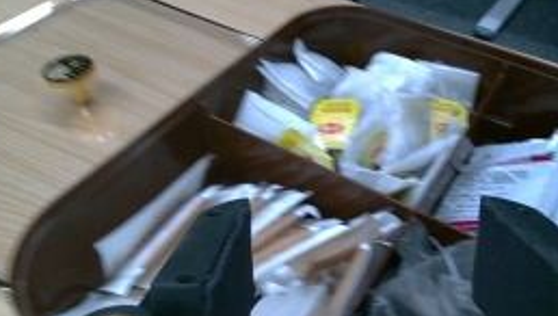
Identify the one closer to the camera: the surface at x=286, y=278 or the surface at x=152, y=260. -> surface at x=286, y=278
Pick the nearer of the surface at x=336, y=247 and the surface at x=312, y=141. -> surface at x=336, y=247
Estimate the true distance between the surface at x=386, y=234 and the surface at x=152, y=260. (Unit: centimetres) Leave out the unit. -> 10.2
